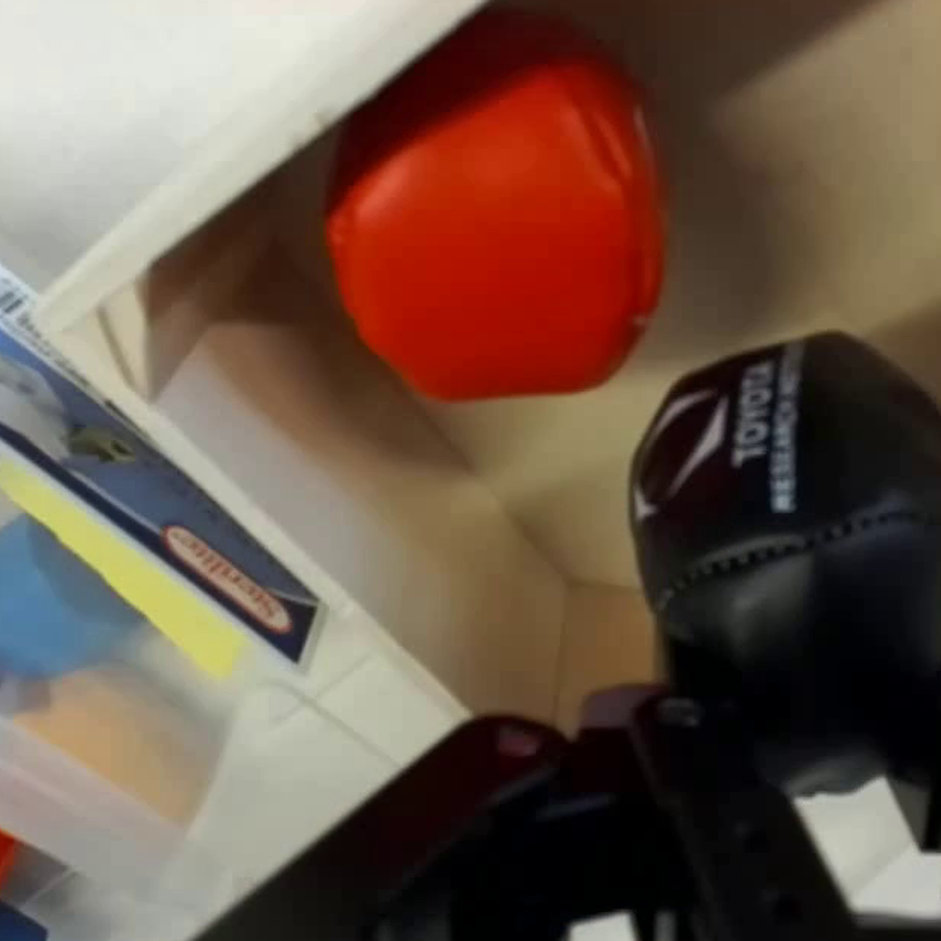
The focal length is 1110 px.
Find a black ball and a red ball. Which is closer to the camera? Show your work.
Black ball: at (817, 492), depth ≈ 13.4 cm
Red ball: at (503, 242), depth ≈ 15.8 cm
Compare the depths: 13.4 < 15.8
Answer: black ball
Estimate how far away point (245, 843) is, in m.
0.327
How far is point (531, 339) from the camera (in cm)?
16.9
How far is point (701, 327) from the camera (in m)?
0.214
